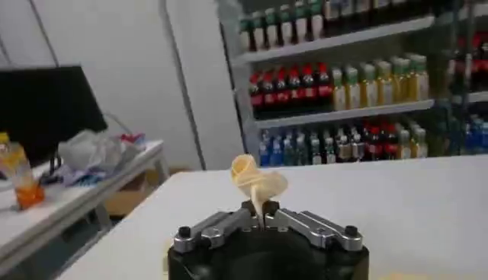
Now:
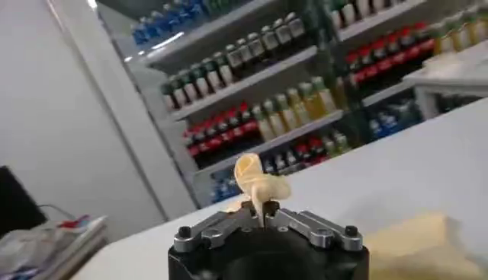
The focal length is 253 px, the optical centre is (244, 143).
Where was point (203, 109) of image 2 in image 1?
[273, 58]
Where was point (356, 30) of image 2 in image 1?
out of view
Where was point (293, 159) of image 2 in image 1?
[358, 137]
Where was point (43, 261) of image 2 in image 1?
[113, 167]
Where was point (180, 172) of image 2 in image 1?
[239, 116]
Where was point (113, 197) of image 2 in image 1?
[156, 122]
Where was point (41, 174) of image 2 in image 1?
[95, 82]
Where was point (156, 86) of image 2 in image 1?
[237, 19]
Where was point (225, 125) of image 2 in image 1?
[298, 81]
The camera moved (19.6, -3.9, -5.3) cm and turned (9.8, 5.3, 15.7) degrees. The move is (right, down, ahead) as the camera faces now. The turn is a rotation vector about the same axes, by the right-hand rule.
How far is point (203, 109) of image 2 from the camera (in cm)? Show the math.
Same point in image 1: (273, 58)
Lens distortion: small
With the camera's turn undone = (273, 58) rotated by (-9.8, -5.3, -15.7) degrees = (232, 102)
Shift in x = 232 - 203 = 29 px
Pixels from centre = 232 - 244 = -12 px
Depth = (focal length · move right - pixels from centre · move ahead) / shift = (253 · 19.6 - (-12) · (-5.3)) / 29 = (4958.8 - 63.6) / 29 = 4895.2 / 29 = 168.8 cm
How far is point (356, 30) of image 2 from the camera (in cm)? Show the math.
Same point in image 1: out of view, so can't triangulate
Estimated depth ≈ 125.6 cm
